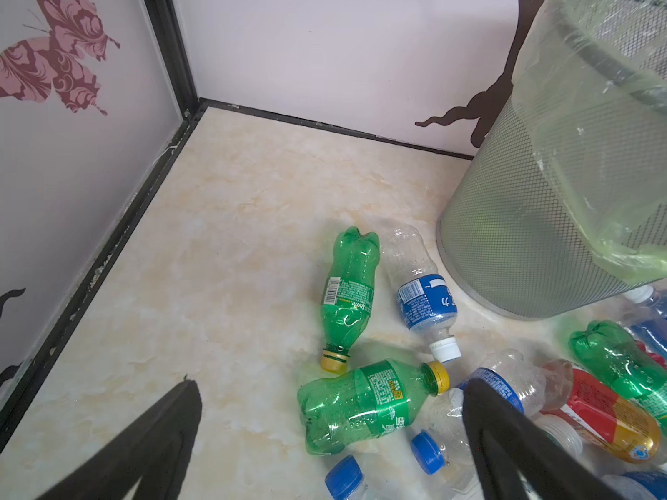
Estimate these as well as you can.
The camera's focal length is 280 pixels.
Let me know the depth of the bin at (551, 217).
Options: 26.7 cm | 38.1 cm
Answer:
26.7 cm
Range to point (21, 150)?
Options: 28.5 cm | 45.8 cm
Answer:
28.5 cm
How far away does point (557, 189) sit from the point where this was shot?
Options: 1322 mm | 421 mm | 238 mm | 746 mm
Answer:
238 mm
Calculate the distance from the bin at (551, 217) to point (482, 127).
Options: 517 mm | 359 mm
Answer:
359 mm
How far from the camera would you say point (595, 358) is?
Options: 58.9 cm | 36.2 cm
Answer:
36.2 cm
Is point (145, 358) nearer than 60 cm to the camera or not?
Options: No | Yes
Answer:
Yes
